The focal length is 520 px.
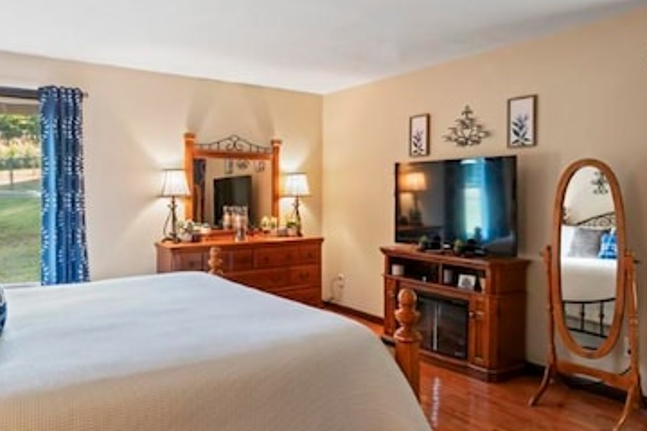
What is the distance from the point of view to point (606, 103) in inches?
135

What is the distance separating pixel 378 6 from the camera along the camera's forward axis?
3102mm

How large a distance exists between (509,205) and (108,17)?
297 cm

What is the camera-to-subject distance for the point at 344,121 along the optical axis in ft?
18.1

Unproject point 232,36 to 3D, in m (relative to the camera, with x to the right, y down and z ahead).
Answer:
(-0.65, -1.27, 3.62)

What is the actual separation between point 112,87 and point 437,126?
285cm

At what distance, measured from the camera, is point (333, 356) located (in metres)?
2.06

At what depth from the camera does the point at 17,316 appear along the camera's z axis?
2374mm

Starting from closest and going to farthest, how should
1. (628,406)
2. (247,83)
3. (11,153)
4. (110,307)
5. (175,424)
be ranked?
1. (175,424)
2. (110,307)
3. (628,406)
4. (11,153)
5. (247,83)

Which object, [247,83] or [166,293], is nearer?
[166,293]

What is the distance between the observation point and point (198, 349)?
1.90m

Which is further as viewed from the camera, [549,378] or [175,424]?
[549,378]

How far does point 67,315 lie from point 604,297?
10.0ft

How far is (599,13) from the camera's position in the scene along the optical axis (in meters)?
3.30

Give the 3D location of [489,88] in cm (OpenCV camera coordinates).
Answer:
(128, -99, 411)

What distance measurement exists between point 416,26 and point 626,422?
2709mm

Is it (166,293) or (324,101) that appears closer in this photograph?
(166,293)

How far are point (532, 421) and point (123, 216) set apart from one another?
3489 mm

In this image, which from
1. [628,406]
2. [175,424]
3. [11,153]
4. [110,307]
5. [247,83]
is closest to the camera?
[175,424]

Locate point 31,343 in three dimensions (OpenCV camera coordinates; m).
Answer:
(-1.12, 0.49, 1.95)

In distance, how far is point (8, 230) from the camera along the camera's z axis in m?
4.18

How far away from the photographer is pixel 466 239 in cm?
405

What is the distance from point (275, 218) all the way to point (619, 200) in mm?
3103
